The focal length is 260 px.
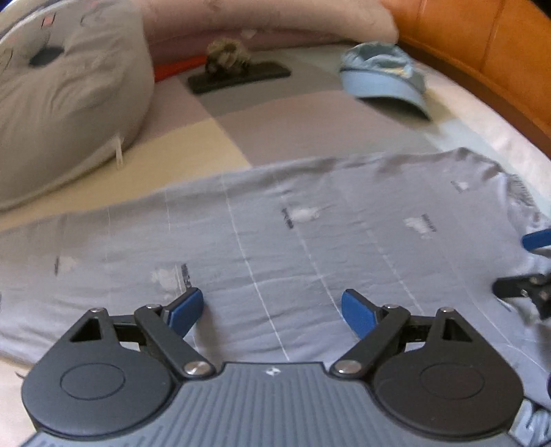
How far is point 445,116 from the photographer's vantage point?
33.6cm

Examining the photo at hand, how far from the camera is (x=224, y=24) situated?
0.358m

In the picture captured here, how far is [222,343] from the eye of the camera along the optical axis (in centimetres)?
13.4

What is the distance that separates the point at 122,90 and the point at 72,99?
0.196 feet

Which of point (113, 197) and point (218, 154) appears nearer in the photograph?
point (113, 197)

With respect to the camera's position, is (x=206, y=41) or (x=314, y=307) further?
(x=206, y=41)

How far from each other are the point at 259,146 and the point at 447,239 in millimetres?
190

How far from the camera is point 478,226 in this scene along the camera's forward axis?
0.189 meters

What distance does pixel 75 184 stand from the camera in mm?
207

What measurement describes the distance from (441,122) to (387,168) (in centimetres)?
21.9

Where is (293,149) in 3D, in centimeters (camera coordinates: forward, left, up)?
(23.6, -2.0, 7.9)

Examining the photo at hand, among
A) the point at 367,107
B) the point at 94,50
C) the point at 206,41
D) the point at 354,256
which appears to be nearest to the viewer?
the point at 354,256

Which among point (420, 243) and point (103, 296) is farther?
point (420, 243)

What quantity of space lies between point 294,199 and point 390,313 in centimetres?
12.3

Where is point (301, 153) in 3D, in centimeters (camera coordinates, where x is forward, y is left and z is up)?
(23.2, -2.6, 7.4)

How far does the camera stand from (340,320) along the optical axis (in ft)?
0.470

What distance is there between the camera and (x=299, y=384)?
0.173 feet

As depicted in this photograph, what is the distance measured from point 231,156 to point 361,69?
290 millimetres

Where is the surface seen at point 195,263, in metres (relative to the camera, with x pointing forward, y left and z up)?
(0.165, 0.051, -0.021)

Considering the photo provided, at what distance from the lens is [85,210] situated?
18.8cm

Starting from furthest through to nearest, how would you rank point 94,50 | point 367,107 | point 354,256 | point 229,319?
point 367,107 > point 94,50 > point 354,256 > point 229,319

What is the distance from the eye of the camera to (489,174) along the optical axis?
0.775 feet

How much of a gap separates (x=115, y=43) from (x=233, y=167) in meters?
0.235
